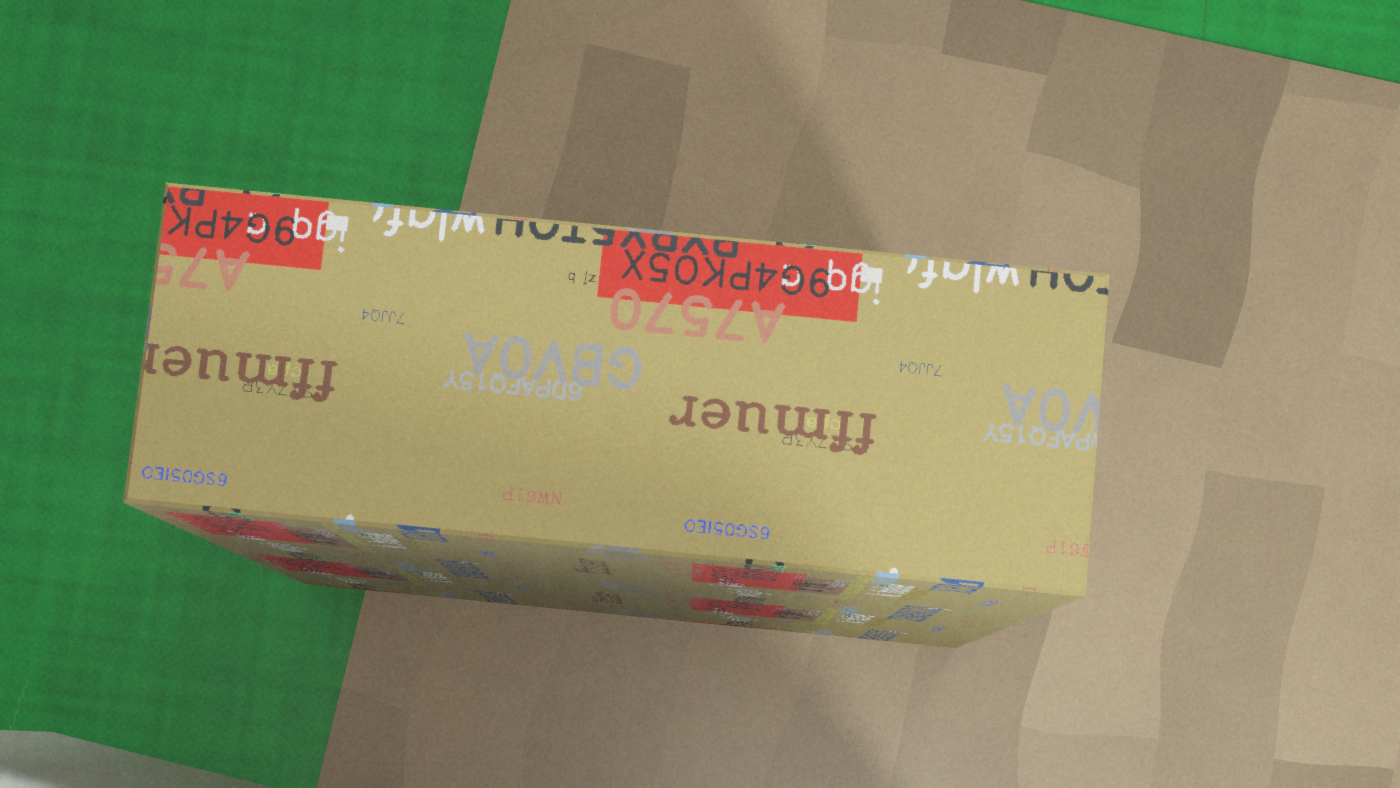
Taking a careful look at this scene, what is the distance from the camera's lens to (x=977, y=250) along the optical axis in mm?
659

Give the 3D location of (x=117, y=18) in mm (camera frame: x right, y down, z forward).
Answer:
(-158, -102, 669)

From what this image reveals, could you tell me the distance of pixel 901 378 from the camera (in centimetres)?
44.0

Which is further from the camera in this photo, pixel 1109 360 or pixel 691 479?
pixel 1109 360

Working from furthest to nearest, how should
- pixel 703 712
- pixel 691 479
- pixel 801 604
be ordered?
pixel 703 712, pixel 801 604, pixel 691 479

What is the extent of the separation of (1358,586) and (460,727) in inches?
9.39

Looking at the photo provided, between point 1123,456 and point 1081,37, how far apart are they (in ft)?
0.377

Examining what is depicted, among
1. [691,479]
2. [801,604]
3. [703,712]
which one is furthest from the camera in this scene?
[703,712]

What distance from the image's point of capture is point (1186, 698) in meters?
0.642

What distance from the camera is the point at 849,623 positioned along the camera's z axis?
0.582 m

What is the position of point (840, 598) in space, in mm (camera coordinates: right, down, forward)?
(29, 42, 501)

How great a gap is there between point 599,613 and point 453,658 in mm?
40

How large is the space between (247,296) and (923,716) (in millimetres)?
264

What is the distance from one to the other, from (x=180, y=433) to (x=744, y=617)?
19.8 centimetres

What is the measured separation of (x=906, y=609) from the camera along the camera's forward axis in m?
0.514

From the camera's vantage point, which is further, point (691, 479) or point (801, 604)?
point (801, 604)

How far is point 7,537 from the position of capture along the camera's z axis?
25.51 inches

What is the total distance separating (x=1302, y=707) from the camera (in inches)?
25.28

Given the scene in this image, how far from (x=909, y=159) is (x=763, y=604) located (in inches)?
6.59

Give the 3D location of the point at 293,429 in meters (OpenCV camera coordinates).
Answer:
(-0.072, 0.006, 0.438)

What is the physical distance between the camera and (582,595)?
1.889 ft

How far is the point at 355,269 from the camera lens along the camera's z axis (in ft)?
1.451
